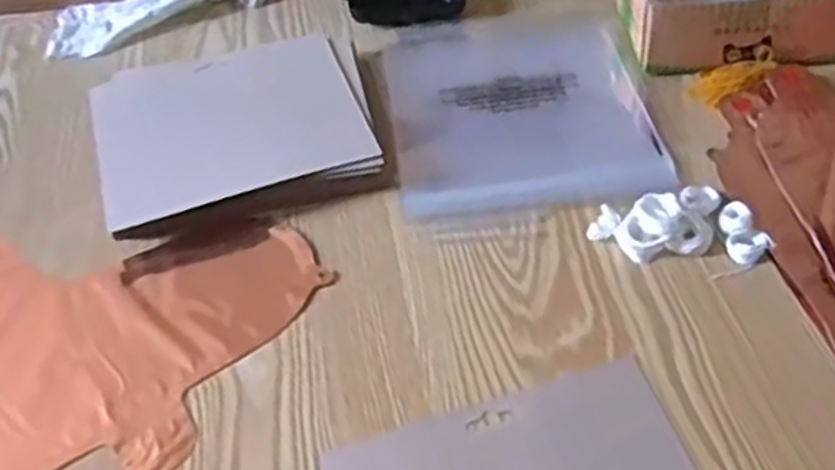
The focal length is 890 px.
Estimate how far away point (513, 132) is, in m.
0.720
